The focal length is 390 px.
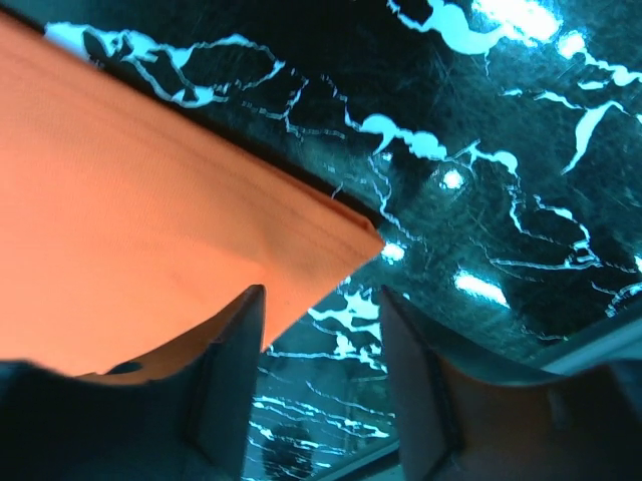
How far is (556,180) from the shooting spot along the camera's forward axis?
0.422 ft

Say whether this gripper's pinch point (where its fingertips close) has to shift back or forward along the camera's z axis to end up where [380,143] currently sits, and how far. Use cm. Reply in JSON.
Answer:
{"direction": "back", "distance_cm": 2.3}

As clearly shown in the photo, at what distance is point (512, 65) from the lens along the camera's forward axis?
4.15 inches

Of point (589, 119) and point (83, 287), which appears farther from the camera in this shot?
point (83, 287)

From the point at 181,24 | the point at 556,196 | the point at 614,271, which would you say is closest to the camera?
the point at 181,24

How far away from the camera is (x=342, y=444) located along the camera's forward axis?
1.075 feet

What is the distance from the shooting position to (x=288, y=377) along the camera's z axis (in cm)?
25.1

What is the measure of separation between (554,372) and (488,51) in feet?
0.60

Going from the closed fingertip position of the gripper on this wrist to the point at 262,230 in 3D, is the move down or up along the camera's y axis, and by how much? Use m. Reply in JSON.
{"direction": "up", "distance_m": 0.025}

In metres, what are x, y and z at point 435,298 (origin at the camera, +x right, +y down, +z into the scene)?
(0.050, 0.024, 0.179)

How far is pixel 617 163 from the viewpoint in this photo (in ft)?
0.40

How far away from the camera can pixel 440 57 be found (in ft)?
0.35

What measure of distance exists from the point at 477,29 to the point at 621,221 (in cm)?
8.9

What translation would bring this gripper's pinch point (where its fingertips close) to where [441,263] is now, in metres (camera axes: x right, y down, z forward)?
(0.050, -0.012, 0.013)

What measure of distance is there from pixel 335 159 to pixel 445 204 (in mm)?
43

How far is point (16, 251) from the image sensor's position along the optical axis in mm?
184

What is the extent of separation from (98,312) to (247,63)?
0.17m

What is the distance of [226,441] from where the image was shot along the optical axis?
9.2cm

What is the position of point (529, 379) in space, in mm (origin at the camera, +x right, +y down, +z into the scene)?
(34, 22, 64)

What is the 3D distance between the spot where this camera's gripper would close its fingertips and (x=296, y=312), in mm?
32

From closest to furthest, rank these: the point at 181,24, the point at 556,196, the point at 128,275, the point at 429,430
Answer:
the point at 429,430 < the point at 181,24 < the point at 556,196 < the point at 128,275

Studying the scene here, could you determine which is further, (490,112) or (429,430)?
(490,112)

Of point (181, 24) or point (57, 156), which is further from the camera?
point (57, 156)

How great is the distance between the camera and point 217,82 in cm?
11.8

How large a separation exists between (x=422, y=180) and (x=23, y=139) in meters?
0.14

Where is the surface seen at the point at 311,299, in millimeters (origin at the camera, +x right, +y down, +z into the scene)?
(-6, 23, 169)

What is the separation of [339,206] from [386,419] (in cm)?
19.9
